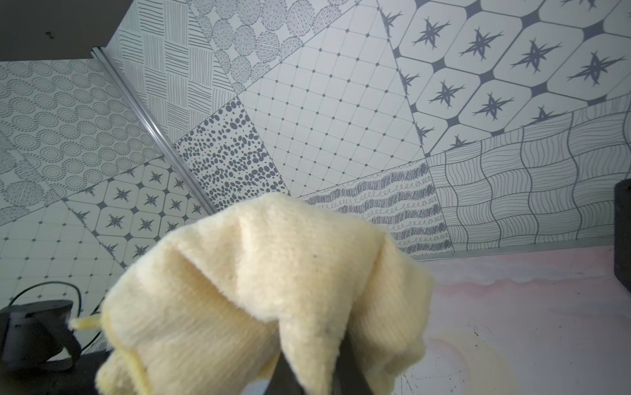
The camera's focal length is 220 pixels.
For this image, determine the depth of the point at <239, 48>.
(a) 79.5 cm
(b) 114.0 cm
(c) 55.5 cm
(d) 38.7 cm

c

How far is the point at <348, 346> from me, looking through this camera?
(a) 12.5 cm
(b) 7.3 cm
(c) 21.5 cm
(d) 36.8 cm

b

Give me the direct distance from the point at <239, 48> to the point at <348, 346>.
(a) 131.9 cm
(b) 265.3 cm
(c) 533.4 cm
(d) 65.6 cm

d

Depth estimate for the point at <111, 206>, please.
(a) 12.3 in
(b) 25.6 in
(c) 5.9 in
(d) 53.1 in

b

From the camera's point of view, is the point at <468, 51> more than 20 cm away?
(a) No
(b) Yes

b

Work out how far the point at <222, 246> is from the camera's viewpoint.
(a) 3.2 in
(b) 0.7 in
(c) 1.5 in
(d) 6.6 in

a

